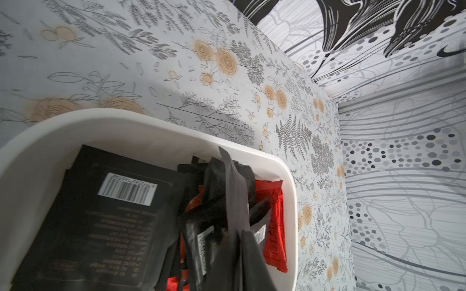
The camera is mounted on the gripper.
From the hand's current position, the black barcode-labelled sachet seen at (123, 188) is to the left.
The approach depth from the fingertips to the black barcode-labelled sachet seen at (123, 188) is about 0.04m.
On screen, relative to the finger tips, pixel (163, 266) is lower.
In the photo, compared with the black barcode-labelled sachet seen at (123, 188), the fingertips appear lower.
